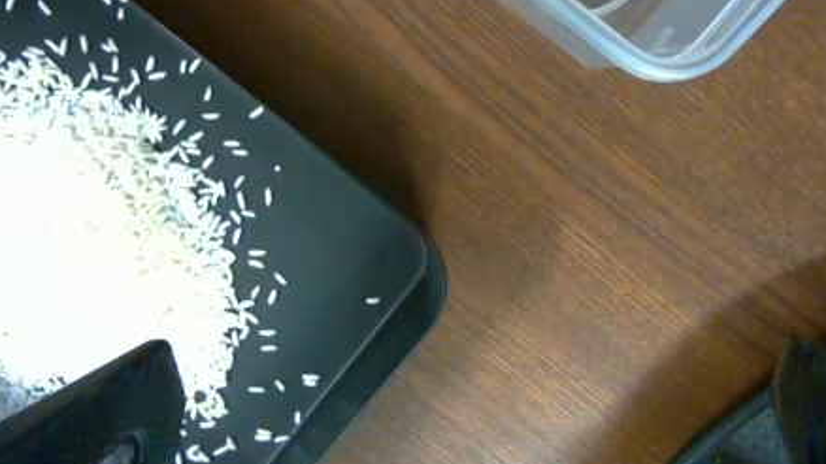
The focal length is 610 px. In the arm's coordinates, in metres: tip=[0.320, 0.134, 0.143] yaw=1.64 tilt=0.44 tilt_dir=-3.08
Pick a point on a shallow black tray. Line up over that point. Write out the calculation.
Shallow black tray: pixel (357, 283)
Going straight down, the gripper lands at: (478, 230)
Offset right in the picture ≈ -0.049 m
Offset up in the picture ≈ -0.022 m
Picture right, in the arm's axes = (cos(yaw), sin(yaw)) = (cos(1.64), sin(1.64)) = (-0.069, 0.998)
Picture up, in the arm's axes = (-sin(yaw), cos(yaw)) = (-0.998, -0.069)
Move = offset right × picture right + offset up × picture up = -0.049 × (-0.069, 0.998) + (-0.022) × (-0.998, -0.069) = (0.025, -0.047) m
New position = tip + move = (0.320, 0.134) + (0.025, -0.047) = (0.345, 0.087) m
Distance to move = √(0.025² + (-0.047)²) = 0.053 m
Already lined up (within 0.02 m)? 0.053 ≥ 0.02, so no
